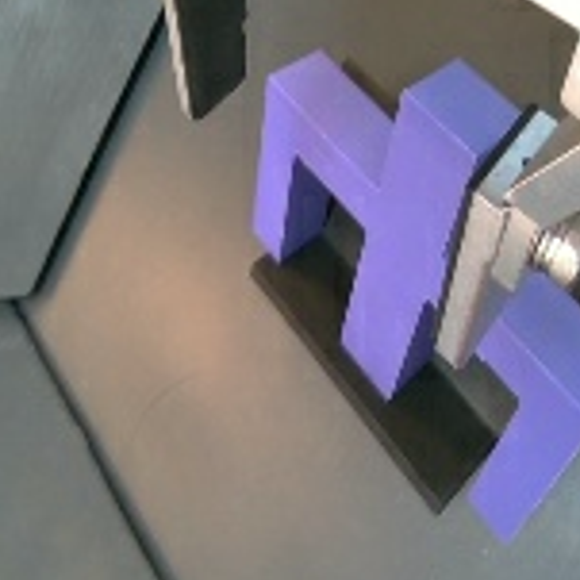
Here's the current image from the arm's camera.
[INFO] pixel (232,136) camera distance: 34.3 cm
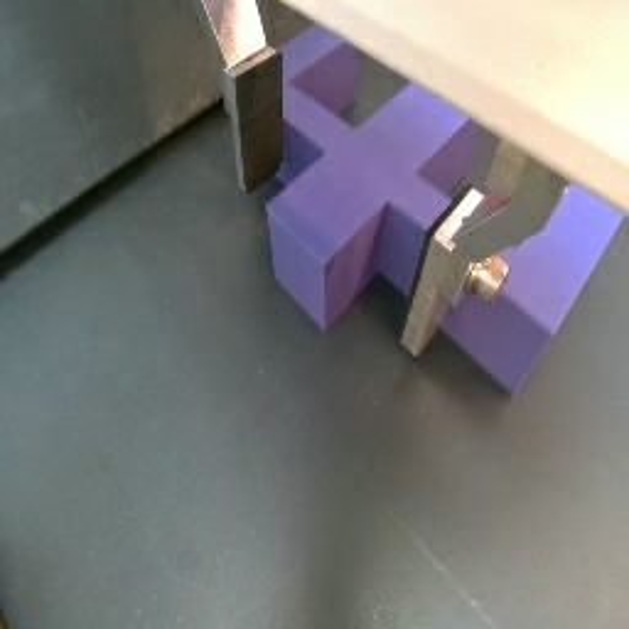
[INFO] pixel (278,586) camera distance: 11.3 cm
